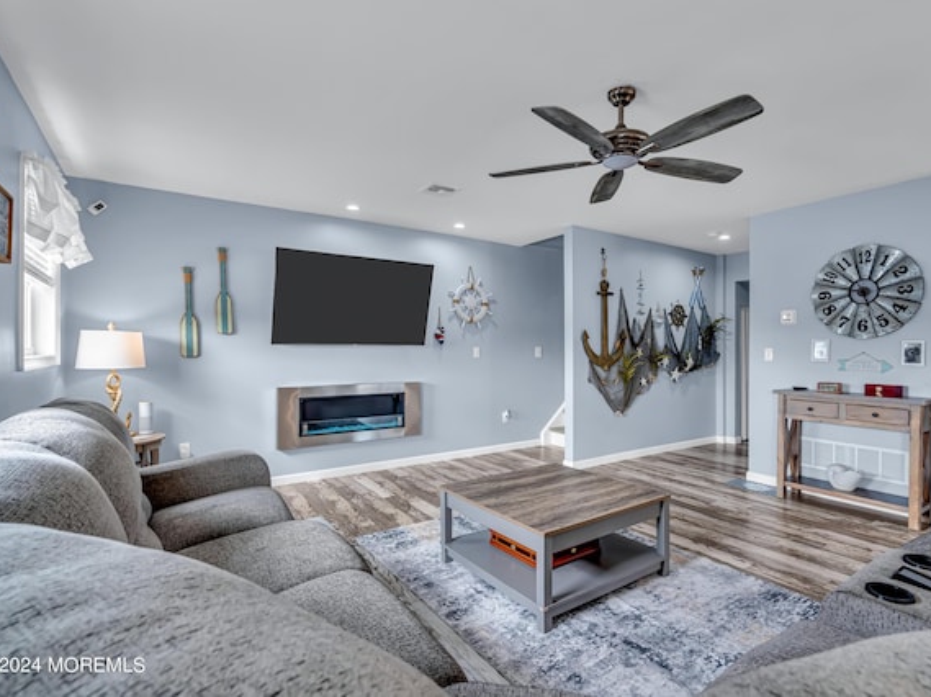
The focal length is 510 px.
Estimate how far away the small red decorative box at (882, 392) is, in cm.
368.2
